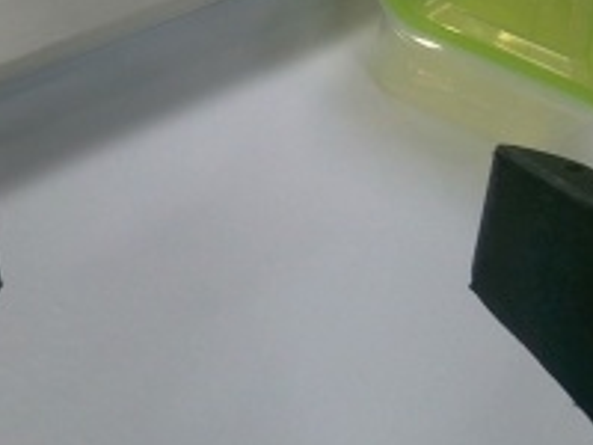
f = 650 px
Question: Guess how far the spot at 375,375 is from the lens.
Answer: Approximately 22.9cm

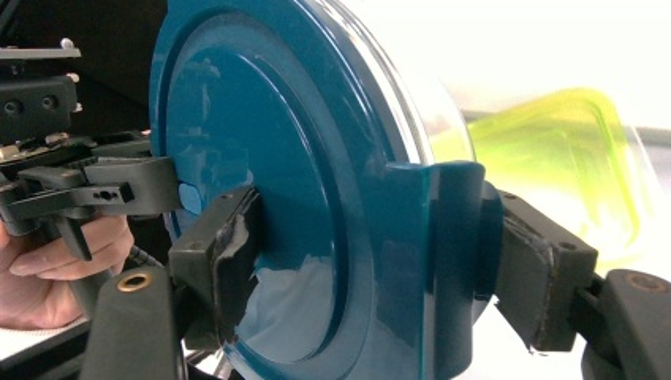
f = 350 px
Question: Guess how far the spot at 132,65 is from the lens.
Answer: Approximately 108.4cm

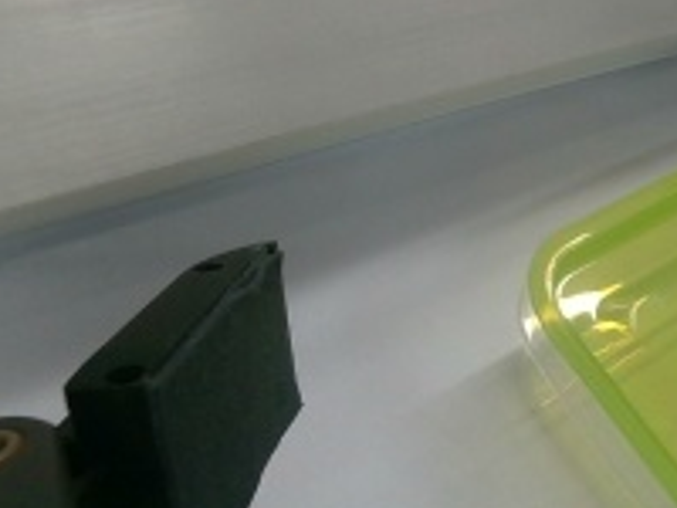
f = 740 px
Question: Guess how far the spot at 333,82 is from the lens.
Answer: Approximately 24.6cm

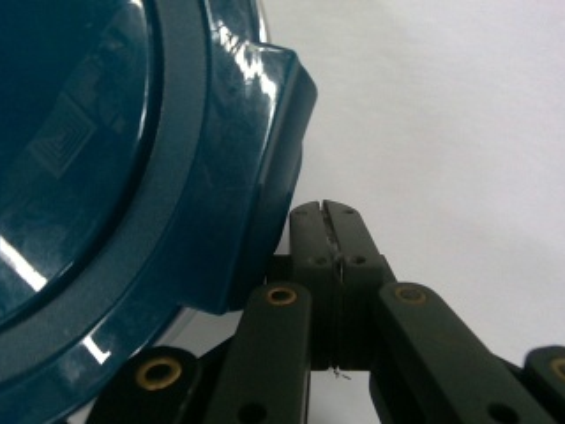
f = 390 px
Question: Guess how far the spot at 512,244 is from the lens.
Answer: Approximately 13.8cm

